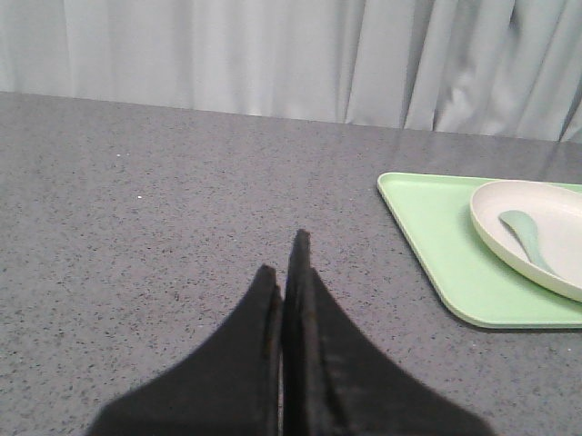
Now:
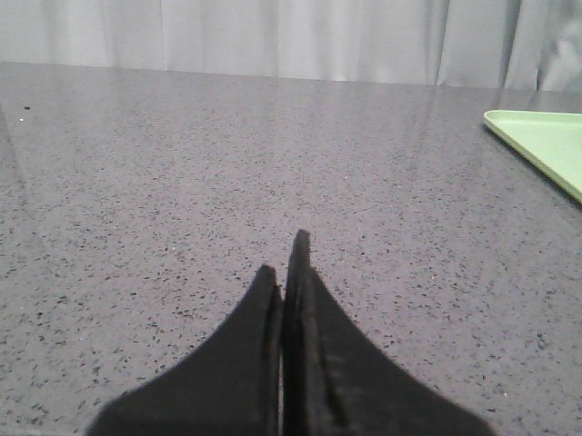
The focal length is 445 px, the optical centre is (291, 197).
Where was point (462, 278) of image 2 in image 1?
hidden
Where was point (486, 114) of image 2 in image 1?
[379, 178]
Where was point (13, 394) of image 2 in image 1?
out of view
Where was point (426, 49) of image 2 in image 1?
[335, 90]
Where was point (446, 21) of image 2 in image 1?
[355, 66]
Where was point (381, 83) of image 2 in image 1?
[294, 117]
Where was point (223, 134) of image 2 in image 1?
[130, 204]
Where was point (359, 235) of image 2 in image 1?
hidden
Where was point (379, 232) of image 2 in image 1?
hidden
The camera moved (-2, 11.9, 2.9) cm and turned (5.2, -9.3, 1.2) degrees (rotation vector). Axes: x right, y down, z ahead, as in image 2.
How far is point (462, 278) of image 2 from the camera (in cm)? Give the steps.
Match in image 1: hidden, so can't triangulate
Estimated depth ≈ 25.5 cm
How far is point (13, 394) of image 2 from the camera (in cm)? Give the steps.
Match in image 1: out of view, so can't triangulate
Estimated depth ≈ 17.3 cm
